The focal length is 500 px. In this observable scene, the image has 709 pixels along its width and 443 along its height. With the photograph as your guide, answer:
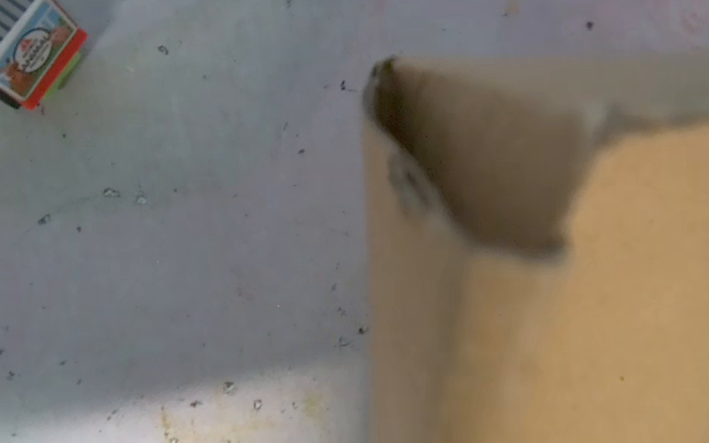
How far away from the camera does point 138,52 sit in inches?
6.97

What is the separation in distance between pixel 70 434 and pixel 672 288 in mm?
174

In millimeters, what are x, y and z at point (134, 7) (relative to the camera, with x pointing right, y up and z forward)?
(-74, 68, 179)

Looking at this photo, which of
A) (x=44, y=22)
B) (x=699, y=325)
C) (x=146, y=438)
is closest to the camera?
(x=699, y=325)

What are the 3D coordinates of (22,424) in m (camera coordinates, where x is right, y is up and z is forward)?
(-0.102, -0.059, 0.159)

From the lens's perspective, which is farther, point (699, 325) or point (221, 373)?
point (221, 373)

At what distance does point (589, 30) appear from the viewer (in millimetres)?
200

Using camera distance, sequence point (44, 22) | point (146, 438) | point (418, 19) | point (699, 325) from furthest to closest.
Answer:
point (418, 19) > point (146, 438) > point (44, 22) > point (699, 325)

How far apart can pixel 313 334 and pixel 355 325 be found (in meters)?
0.015

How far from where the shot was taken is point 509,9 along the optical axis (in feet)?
0.645

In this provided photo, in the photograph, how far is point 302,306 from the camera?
17.3 cm

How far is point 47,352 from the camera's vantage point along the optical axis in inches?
6.40

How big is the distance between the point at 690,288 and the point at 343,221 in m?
0.108

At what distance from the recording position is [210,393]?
0.166 m

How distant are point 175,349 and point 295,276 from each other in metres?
0.044

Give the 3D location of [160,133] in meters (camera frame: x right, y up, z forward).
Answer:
(-0.065, 0.027, 0.175)

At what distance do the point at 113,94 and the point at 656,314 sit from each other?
0.172 m

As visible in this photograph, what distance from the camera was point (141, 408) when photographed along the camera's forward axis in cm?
16.4

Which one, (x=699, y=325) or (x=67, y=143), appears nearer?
(x=699, y=325)

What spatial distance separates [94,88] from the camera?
174mm

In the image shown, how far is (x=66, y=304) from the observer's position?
165mm

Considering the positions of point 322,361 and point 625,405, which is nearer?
point 625,405
